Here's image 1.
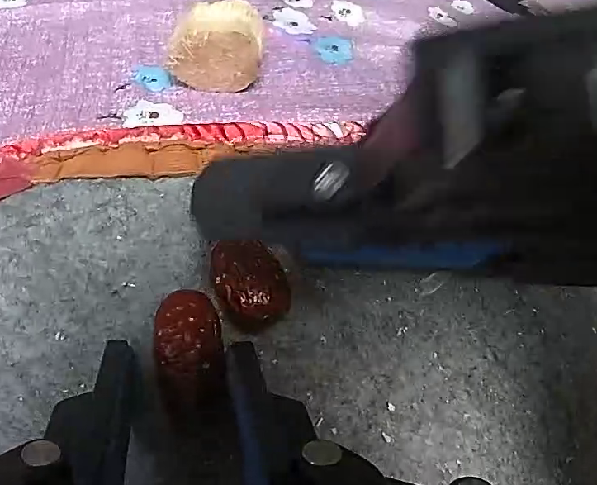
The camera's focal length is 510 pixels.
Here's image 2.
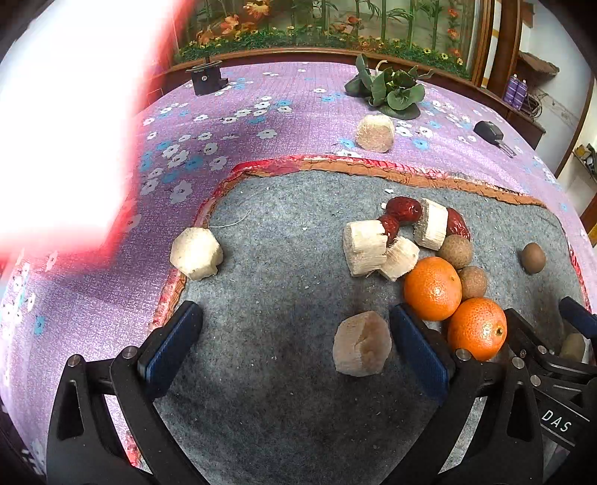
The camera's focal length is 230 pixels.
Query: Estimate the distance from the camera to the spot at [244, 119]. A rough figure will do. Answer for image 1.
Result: Depth: 8 inches.
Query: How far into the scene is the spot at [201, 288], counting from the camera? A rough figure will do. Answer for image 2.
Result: 5 inches from the camera.
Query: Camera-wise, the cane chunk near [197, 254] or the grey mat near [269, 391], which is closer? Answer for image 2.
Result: The grey mat is closer.
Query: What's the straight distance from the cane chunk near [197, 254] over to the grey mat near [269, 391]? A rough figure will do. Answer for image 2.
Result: I'd say 3 inches.
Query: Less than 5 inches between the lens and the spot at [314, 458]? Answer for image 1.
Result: Yep.
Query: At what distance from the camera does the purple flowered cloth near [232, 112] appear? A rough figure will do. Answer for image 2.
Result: Estimated at 11 inches.
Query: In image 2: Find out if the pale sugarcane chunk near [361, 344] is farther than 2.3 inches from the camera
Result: Yep.
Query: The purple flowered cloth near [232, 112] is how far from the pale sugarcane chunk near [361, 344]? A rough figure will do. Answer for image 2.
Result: About 13 inches apart.
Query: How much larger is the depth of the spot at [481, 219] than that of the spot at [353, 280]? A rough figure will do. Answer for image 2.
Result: Depth difference is 1 inch.
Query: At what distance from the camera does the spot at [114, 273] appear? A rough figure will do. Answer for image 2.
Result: Maybe 5 inches.
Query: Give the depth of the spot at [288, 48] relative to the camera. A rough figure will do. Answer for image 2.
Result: It's 33 inches away.
